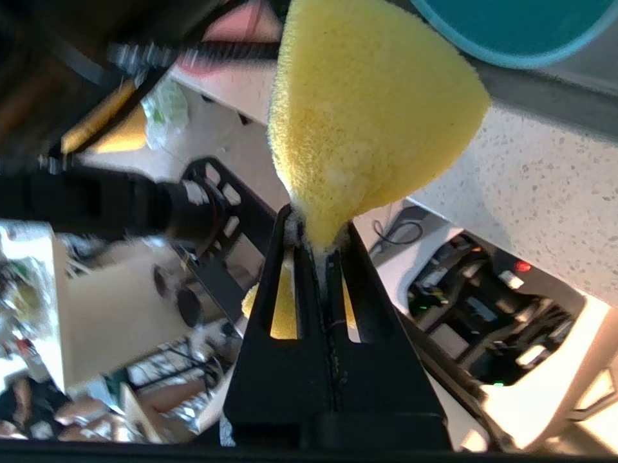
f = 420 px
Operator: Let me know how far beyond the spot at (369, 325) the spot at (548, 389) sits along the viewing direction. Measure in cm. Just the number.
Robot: 91.5
